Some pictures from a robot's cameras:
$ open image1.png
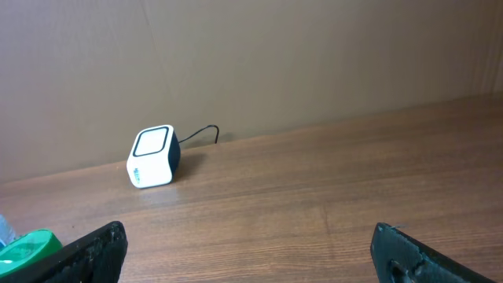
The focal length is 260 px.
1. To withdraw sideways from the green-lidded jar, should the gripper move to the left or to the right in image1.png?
right
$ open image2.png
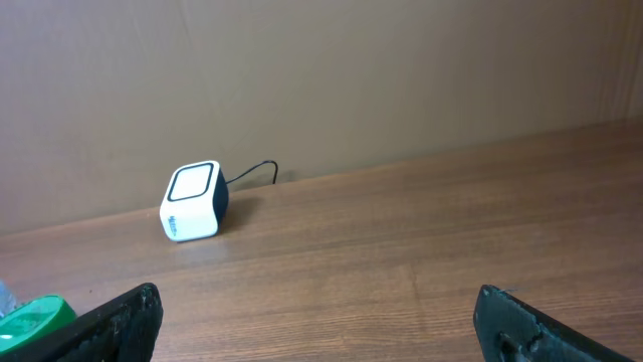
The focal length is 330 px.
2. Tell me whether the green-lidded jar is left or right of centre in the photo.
left
